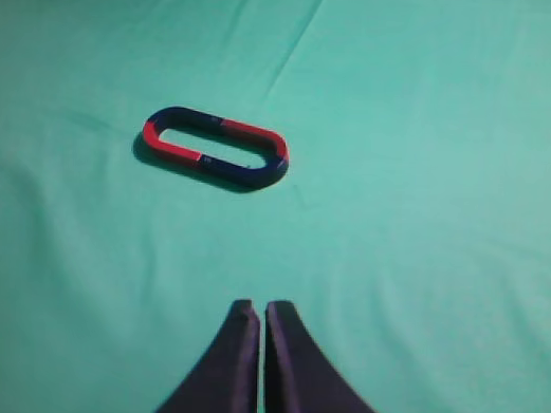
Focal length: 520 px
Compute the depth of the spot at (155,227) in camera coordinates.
50.7 centimetres

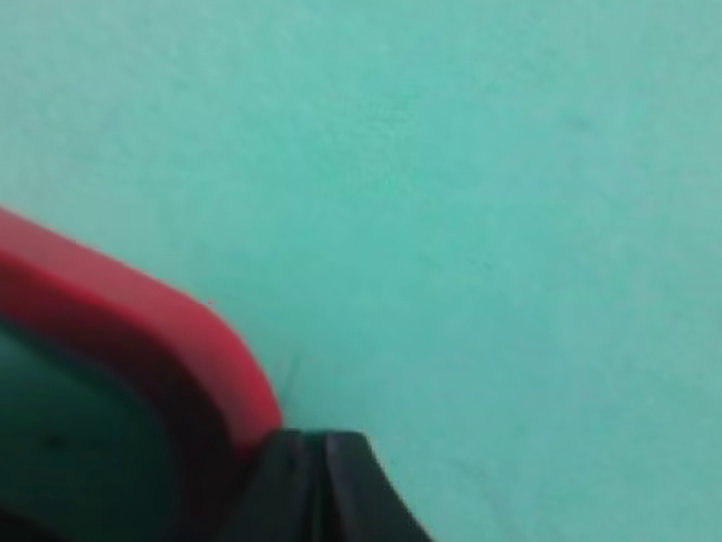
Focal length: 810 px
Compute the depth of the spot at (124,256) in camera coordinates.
12.2 centimetres

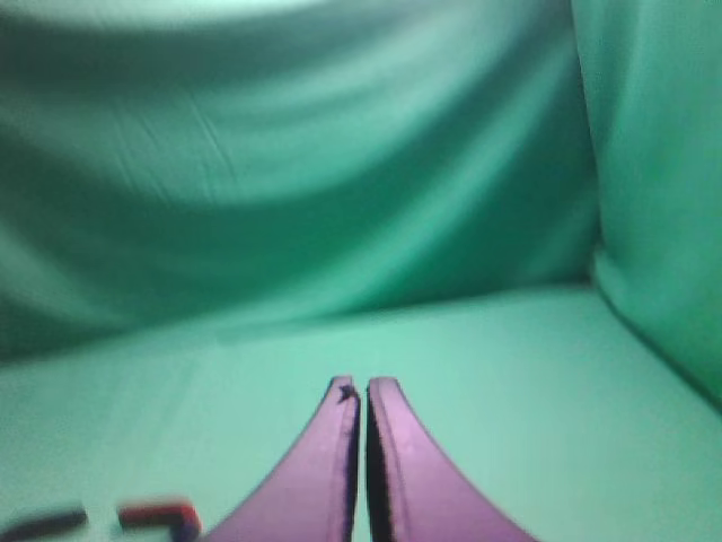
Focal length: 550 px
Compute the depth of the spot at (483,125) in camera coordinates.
66.2 centimetres

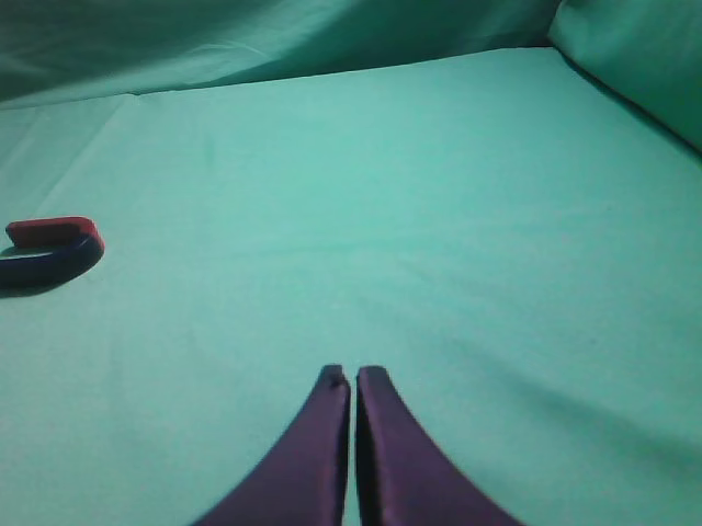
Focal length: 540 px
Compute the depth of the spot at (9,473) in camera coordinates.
27.4 centimetres

